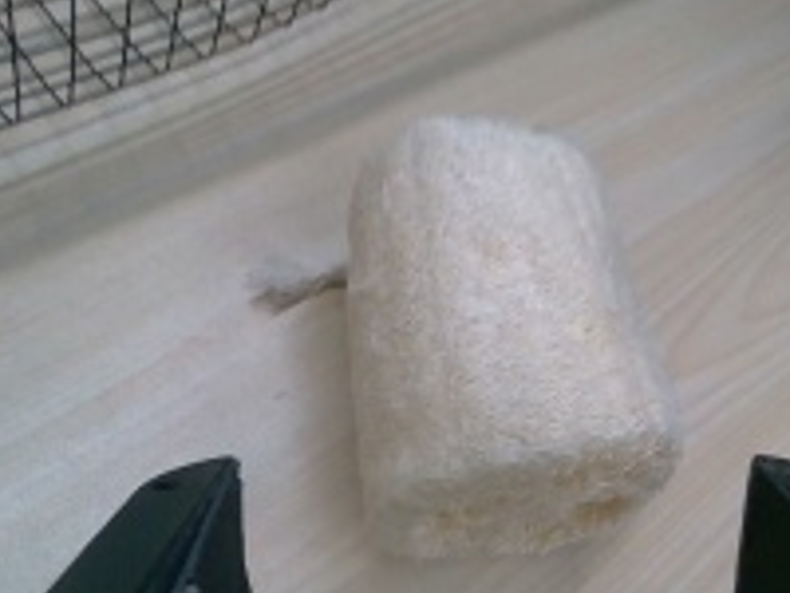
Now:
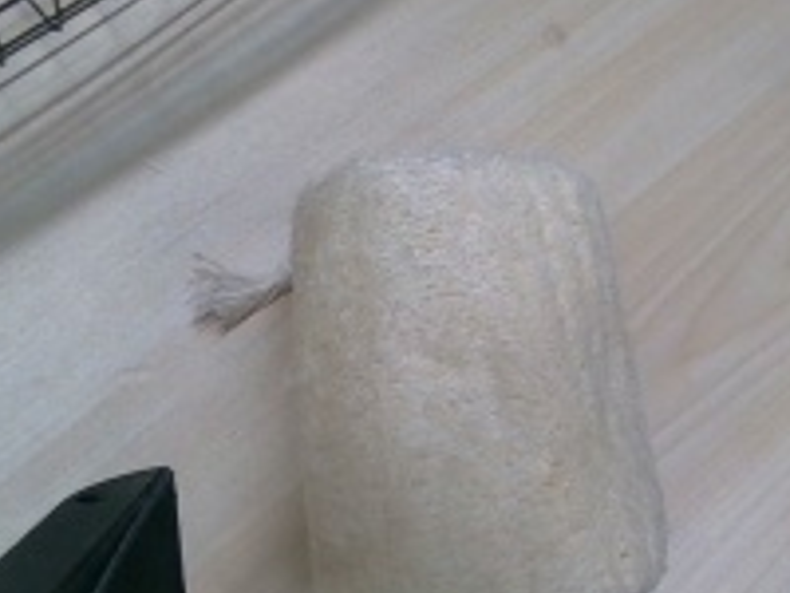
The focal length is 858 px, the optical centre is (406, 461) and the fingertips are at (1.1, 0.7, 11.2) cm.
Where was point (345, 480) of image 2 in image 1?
[406, 352]
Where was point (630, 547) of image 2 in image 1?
[655, 397]
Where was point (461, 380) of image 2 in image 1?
[505, 269]
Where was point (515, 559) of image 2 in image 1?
[561, 391]
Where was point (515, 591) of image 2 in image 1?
[563, 416]
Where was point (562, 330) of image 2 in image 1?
[585, 240]
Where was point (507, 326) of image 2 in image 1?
[541, 230]
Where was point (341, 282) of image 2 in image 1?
[404, 203]
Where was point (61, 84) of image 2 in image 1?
[155, 119]
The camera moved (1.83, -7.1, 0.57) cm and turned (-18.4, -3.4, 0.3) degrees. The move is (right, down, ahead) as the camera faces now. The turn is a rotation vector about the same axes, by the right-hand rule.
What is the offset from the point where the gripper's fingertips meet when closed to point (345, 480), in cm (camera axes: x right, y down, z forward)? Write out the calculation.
Match in image 1: (406, 352)
Lens distortion: small
With the camera's turn undone = (406, 352) rotated by (18.4, 3.4, -0.3) degrees = (459, 48)
Shift in y = 48 − 480 = -432 px
Pixels from centre = 48 − 461 = -413 px
Depth = (focal length × move down − pixels from centre × move ahead) / shift = (858 × (-7.1) − (-413) × 0.57) / (-432) = (-6091.8 − (-235.41)) / (-432) = -5856.39 / (-432) = 13.6 cm
Right of the camera = (x − centre x) × depth / focal length = (345 − 406) × 13.6 / 858 = -1.0 cm
Down from the camera = (y − centre y) × depth / focal length = (480 − 461) × 13.6 / 858 = 0.3 cm
Offset = (right, down, depth) − fingertips = (-1.0, 0.3, 13.6) − (1.1, 0.7, 11.2) = (-2.1, -0.4, 2.4) cm
Would the fingertips close on that exact spot? no
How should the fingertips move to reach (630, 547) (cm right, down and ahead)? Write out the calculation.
Match in image 1: (655, 397)
Lens distortion: small
With the camera's turn undone = (655, 397) rotated by (18.4, 3.4, -0.3) degrees = (734, 96)
Shift in y = 96 − 547 = -451 px
Pixels from centre = 96 − 461 = -365 px
Depth = (focal length × move down − pixels from centre × move ahead) / shift = (858 × (-7.1) − (-365) × 0.57) / (-451) = (-6091.8 − (-208.05)) / (-451) = -5883.75 / (-451) = 13.0 cm
Right of the camera = (x − centre x) × depth / focal length = (630 − 406) × 13.0 / 858 = 3.4 cm
Down from the camera = (y − centre y) × depth / focal length = (547 − 461) × 13.0 / 858 = 1.3 cm
Offset = (right, down, depth) − fingertips = (3.4, 1.3, 13.0) − (1.1, 0.7, 11.2) = (2.3, 0.6, 1.8) cm
Would the fingertips close on that exact spot? maybe
